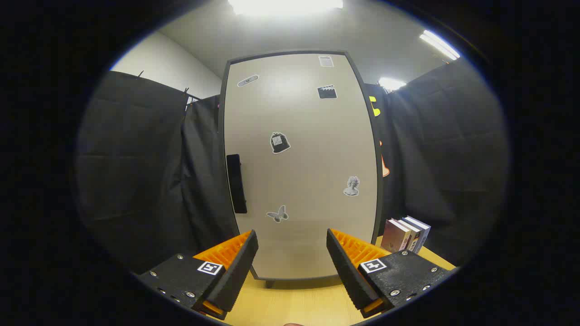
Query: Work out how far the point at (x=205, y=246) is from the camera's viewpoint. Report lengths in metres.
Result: The point at (x=205, y=246) sits about 0.794 metres away.
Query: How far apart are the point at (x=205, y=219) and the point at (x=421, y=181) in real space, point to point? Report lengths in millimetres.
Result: The distance is about 1498 millimetres.
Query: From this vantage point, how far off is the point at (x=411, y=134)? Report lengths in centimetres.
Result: Roughly 78.4 centimetres.
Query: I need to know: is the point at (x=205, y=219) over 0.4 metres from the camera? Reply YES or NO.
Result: YES
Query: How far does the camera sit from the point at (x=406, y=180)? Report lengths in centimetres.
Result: That's 84.3 centimetres.
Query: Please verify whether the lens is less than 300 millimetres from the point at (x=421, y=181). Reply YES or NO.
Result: NO
